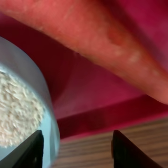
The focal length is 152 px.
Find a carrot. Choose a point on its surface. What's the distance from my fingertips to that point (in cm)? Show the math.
Where the fingertips would meet: pixel (77, 137), depth ~ 9.5 cm
Carrot: pixel (106, 42), depth ~ 7.8 cm
Forward = object depth - fingertip depth = 7.8 - 9.5 = -1.7 cm
Right of the fingertips ~ 1.5 cm
Down from the fingertips ~ -5.5 cm
Straight-line distance = sqrt(forward**2 + right**2 + down**2) = sqrt((-1.7)**2 + 1.5**2 + (-5.5)**2) = 5.9 cm
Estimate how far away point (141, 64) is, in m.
0.089
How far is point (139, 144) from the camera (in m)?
0.157
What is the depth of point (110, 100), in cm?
12.8
